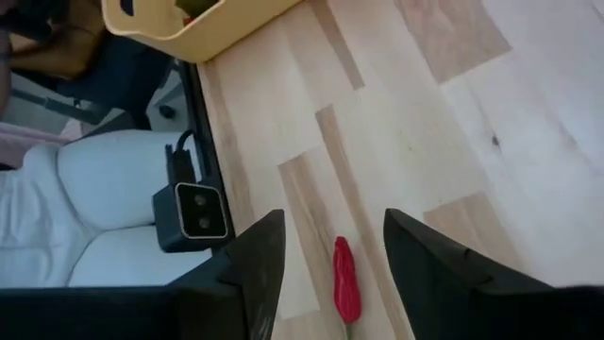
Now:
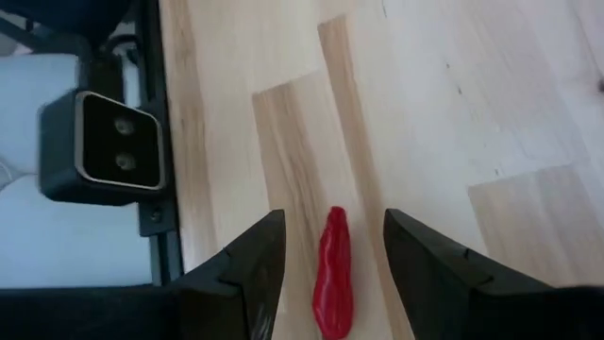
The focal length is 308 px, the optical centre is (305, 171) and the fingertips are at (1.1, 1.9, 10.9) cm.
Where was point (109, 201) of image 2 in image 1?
[196, 249]
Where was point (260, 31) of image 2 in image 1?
[277, 121]
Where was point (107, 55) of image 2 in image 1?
[181, 152]
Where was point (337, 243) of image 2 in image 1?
[344, 259]
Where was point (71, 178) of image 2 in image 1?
[179, 238]
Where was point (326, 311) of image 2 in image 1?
[342, 303]
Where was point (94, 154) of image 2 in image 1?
[188, 221]
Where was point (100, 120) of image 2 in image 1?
[187, 199]
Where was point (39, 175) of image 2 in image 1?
[157, 238]
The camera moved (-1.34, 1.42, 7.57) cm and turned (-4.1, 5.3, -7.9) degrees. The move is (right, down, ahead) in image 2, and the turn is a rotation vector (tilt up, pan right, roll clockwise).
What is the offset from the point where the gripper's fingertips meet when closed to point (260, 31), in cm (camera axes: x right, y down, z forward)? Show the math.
Same point in image 1: (277, 121)
Lens distortion: small
Corrected for the turn = (277, 121) rotated by (4.1, -5.3, 7.9) degrees = (256, 92)
Disparity in y = 92 - 31 = 61 px
Pixels from centre = 92 - 171 = -79 px
Depth = (focal length * move down - pixels from centre * move ahead) / disparity = (308 * 1.42 - (-79) * 7.57) / 61 = (437.36 - (-598.03)) / 61 = 1035.39 / 61 = 17.0 cm
Right of the camera = (x - centre x) * depth / focal length = (260 - 305) * 17.0 / 308 = -2.5 cm
Down from the camera = (y - centre y) * depth / focal length = (31 - 171) * 17.0 / 308 = -7.7 cm
Offset = (right, down, depth) - fingertips = (-2.5, -7.7, 17.0) - (1.1, 1.9, 10.9) = (-3.6, -9.6, 6.1) cm
Would closing now pinch that exact spot? no
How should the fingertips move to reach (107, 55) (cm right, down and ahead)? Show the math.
Same point in image 1: (181, 152)
Lens distortion: small
Corrected for the turn = (181, 152) rotated by (4.1, -5.3, 7.9) degrees = (151, 109)
Disparity in y = 109 - 55 = 54 px
Pixels from centre = 109 - 171 = -62 px
Depth = (focal length * move down - pixels from centre * move ahead) / disparity = (308 * 1.42 - (-62) * 7.57) / 54 = (437.36 - (-469.34)) / 54 = 906.7 / 54 = 16.8 cm
Right of the camera ~ -11.0 cm
Down from the camera ~ -6.4 cm
Offset = (right, down, depth) - fingertips = (-11.0, -6.4, 16.8) - (1.1, 1.9, 10.9) = (-12.1, -8.3, 5.9) cm
Would closing now pinch that exact spot? no
